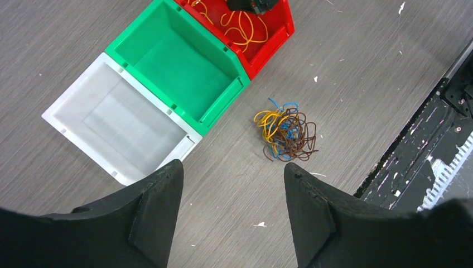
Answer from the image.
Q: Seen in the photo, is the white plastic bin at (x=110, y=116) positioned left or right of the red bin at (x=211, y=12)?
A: Left.
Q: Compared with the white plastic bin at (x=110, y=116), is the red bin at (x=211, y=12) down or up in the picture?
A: Up.
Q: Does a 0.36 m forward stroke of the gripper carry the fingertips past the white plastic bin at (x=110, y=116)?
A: Yes.
